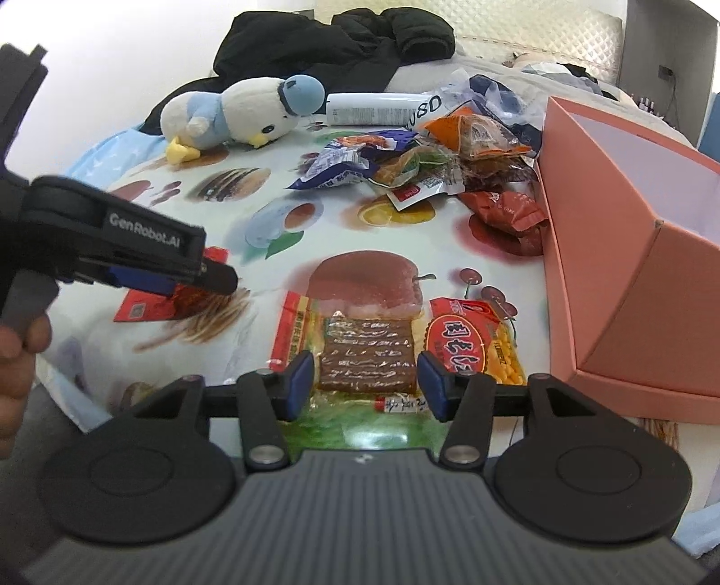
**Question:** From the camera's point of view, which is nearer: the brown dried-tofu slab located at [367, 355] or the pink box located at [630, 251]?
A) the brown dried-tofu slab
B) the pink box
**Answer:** B

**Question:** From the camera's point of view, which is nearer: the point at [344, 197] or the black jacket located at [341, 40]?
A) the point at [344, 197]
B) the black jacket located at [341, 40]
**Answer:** A

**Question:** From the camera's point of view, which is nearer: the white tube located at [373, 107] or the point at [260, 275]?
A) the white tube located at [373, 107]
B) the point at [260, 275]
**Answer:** B

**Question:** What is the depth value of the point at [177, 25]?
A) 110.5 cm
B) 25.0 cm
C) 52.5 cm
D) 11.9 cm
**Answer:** A

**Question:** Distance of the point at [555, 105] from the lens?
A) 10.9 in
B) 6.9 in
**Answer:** A

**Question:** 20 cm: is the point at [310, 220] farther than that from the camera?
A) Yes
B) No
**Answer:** A

